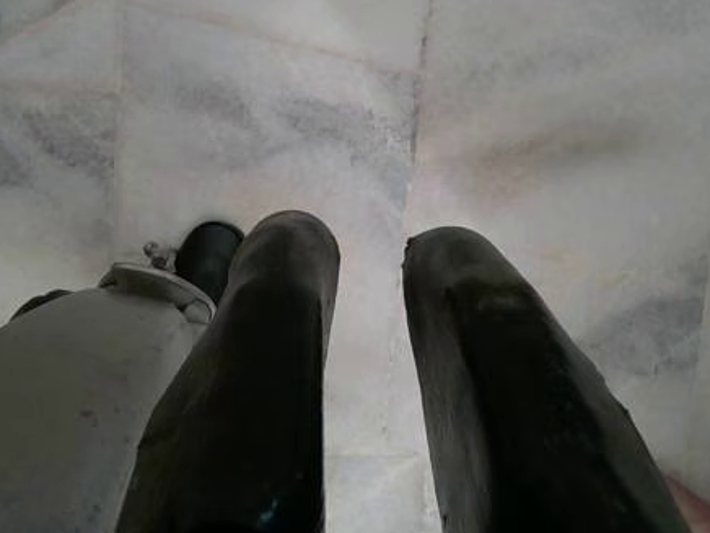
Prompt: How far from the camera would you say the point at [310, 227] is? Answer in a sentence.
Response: It's 94 mm away.

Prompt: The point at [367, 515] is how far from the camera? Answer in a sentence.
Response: I'd estimate 702 mm.

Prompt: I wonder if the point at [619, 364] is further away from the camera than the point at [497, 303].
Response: yep

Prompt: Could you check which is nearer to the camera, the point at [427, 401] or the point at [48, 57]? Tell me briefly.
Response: Should be the point at [427, 401].

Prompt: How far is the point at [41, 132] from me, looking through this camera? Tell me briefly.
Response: Somewhere near 607 mm.

